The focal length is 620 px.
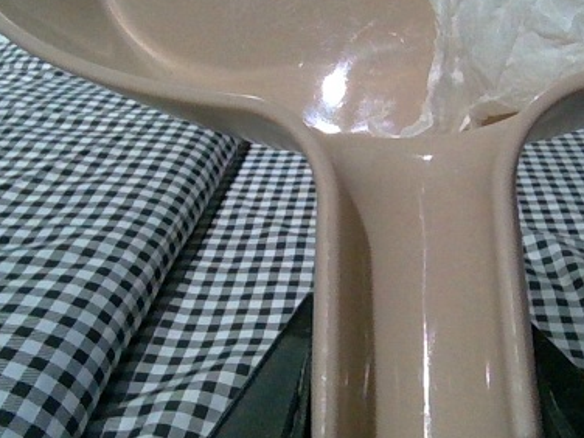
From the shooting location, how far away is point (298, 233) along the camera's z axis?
2.214 feet

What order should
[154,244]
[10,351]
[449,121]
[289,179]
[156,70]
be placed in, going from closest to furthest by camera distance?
[449,121] → [156,70] → [10,351] → [154,244] → [289,179]

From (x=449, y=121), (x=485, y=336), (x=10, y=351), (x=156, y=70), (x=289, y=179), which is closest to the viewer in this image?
(x=485, y=336)

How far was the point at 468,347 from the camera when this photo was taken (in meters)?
0.08

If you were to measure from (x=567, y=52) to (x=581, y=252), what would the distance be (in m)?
0.54

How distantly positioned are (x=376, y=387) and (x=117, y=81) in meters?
0.06

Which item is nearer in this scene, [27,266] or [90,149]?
[27,266]

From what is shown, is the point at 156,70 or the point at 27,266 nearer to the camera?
the point at 156,70

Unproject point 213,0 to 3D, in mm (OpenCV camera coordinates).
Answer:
(-23, -64, 182)

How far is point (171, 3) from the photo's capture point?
7.26 inches

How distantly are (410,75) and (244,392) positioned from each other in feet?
0.33

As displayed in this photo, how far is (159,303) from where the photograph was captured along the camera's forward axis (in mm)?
586

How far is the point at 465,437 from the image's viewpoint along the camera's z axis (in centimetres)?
7.8

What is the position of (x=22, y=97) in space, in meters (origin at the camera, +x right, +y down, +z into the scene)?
(-0.358, -0.164, 0.852)

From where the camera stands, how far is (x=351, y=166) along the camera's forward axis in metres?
0.10

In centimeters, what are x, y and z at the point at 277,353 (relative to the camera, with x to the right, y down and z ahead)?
(-0.2, 1.8, 8.4)

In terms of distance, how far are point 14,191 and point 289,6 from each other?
0.53 metres

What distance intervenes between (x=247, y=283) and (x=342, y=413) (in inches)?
20.93

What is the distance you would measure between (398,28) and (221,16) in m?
0.05

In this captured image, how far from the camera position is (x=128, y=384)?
50.5cm

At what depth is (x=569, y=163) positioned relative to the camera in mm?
777

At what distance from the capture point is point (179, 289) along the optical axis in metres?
0.60
